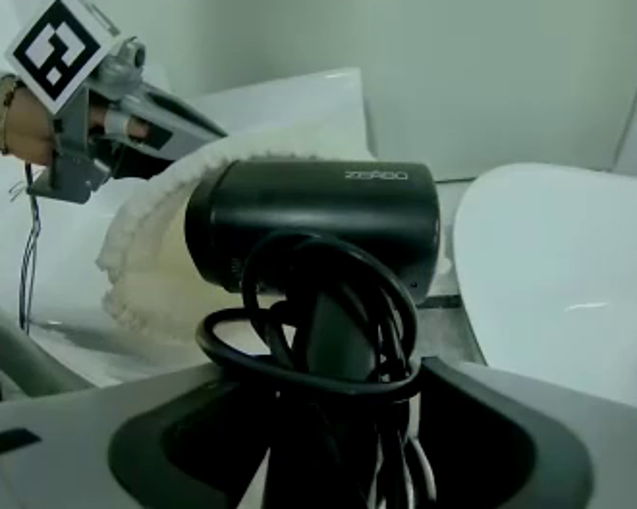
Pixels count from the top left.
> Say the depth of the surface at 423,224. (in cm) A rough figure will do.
12 cm or so.
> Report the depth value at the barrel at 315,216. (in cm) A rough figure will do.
About 12 cm.
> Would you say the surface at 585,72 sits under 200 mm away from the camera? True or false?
False.
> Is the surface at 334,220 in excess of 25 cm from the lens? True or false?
False.
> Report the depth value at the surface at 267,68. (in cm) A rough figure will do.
Maybe 61 cm.
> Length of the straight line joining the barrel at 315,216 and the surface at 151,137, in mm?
Looks like 173 mm.
